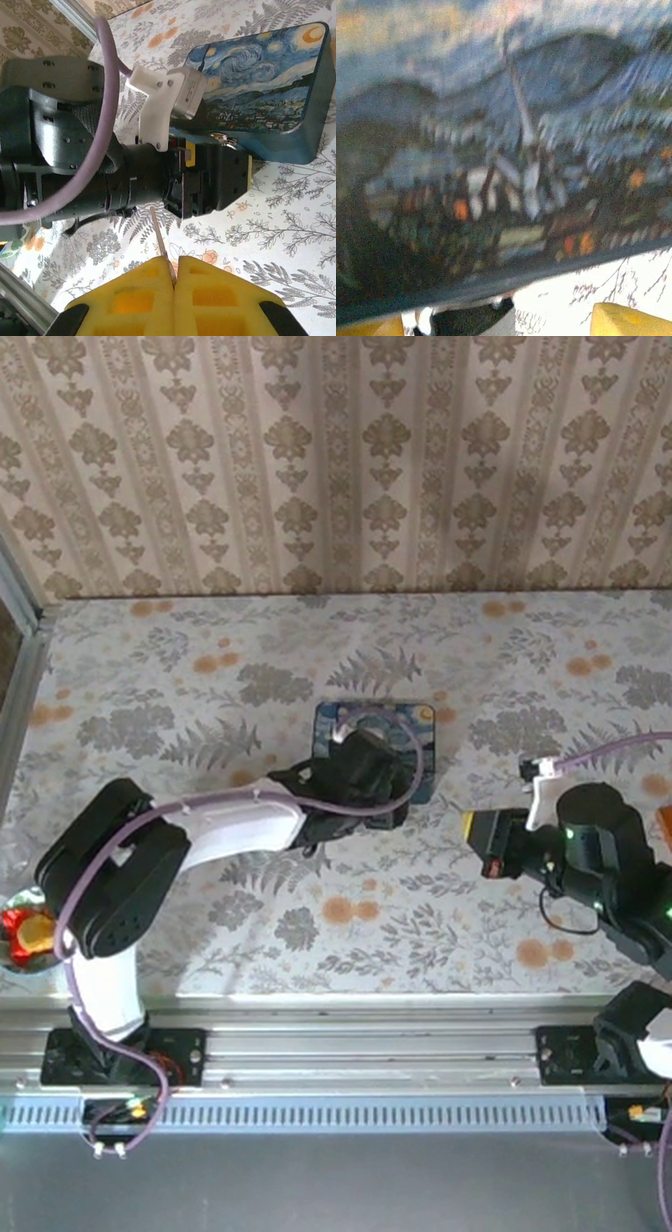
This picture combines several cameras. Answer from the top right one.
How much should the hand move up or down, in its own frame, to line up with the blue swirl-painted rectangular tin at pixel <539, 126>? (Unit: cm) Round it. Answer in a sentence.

In end-effector coordinates, the vertical delta from the gripper's pointing axis to the blue swirl-painted rectangular tin at pixel <539, 126> is 6 cm up.

